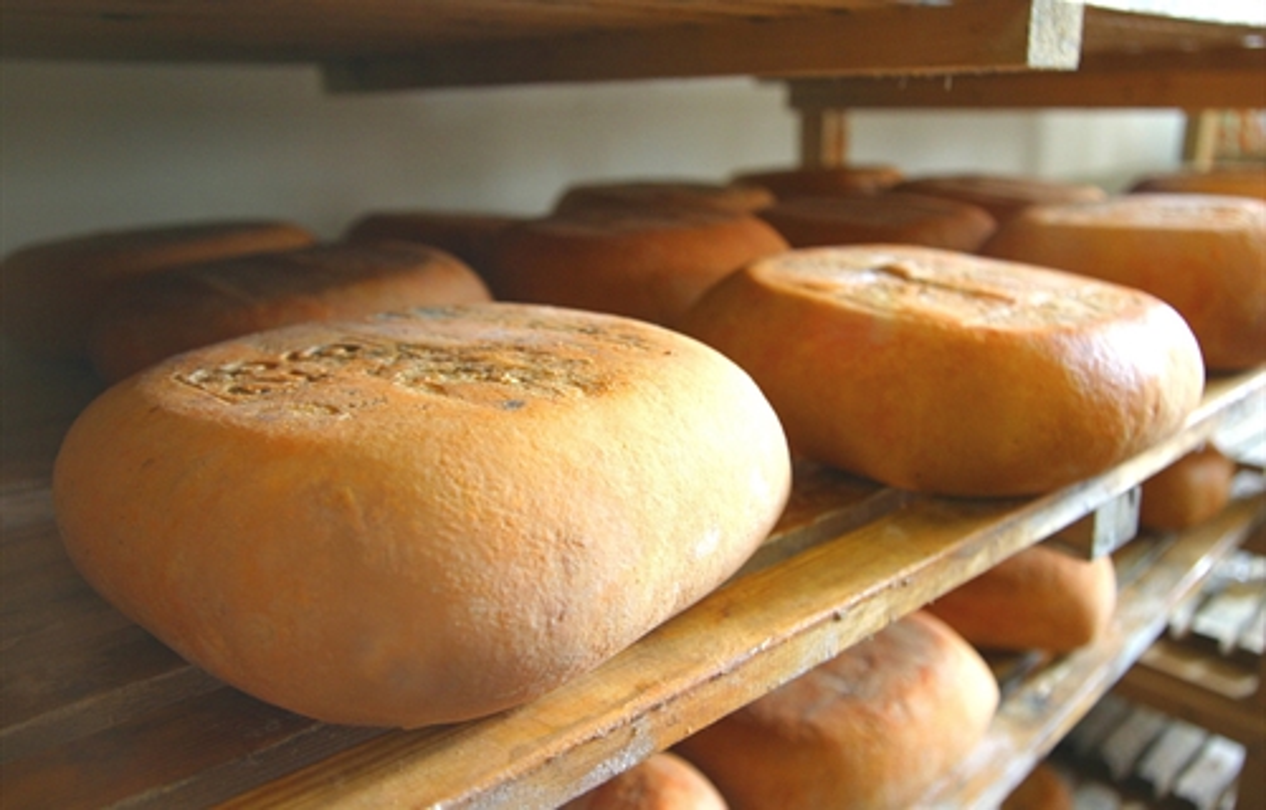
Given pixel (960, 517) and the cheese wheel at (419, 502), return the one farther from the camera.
Pixel (960, 517).
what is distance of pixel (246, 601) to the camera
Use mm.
550 mm.
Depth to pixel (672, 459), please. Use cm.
61.3 cm.
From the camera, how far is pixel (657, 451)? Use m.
0.609 m.
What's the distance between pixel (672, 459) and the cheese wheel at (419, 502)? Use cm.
11.0 cm.
